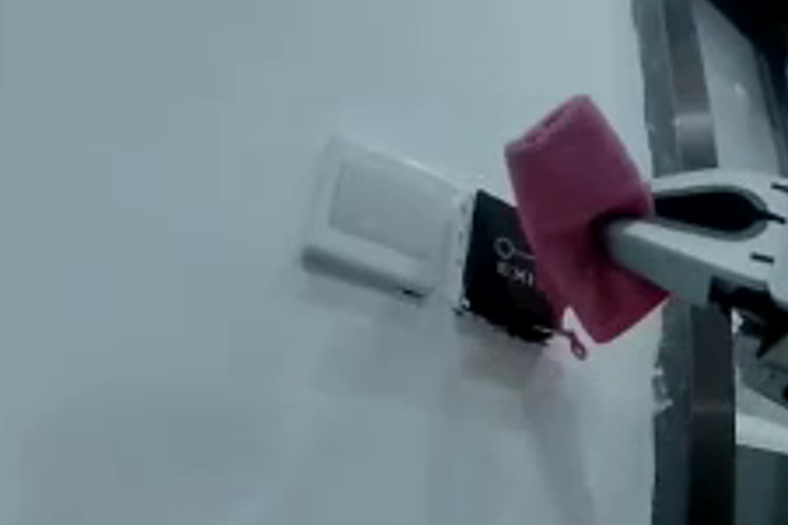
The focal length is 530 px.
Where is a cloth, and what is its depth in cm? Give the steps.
Location: (576, 225)
Opposite edges: (526, 241), (649, 200)
Size in the image = sqrt((649 - 526)**2 + (241 - 200)**2) = 130 px
Actual size ~ 7.0 cm
Distance = focal length * actual size / size in the image = 530 * 7.0 / 130 = 28.5 cm
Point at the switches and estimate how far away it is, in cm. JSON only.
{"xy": [372, 225], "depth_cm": 30.8}
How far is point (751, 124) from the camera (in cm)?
117.1
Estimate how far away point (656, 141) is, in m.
0.499
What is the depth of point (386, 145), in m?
0.338
